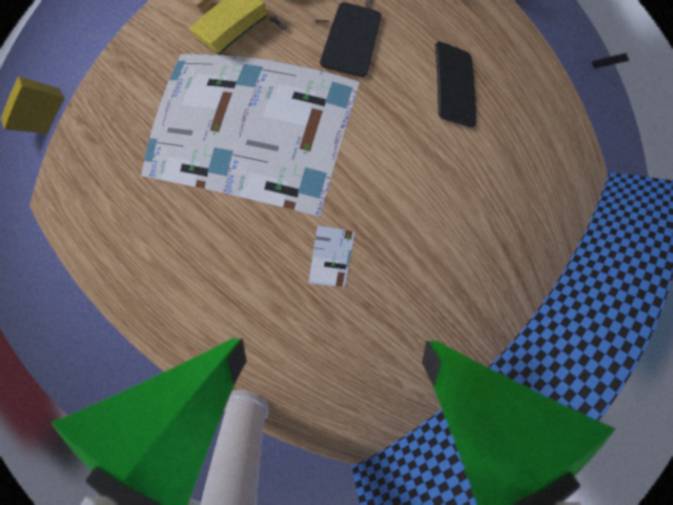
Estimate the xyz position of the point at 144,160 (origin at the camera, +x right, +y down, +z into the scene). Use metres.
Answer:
(-0.300, -0.144, 0.280)

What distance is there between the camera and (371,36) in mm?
269

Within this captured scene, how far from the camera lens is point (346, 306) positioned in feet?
1.236

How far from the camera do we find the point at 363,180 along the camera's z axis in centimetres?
33.3

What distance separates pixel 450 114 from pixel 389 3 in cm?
23.6

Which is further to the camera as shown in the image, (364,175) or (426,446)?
(426,446)

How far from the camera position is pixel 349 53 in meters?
0.274

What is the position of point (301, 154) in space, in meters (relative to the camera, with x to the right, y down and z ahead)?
(-0.048, -0.134, 0.313)

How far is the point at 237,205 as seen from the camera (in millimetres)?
320

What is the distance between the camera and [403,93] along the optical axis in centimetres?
30.6

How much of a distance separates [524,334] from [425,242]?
386 mm

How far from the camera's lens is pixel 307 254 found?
349 millimetres

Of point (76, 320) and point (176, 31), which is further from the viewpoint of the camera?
point (76, 320)

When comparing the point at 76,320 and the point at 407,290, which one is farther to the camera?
the point at 76,320

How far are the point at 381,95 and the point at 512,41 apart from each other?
39.2 cm

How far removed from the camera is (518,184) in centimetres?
36.5

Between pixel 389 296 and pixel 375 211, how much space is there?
13.6 centimetres
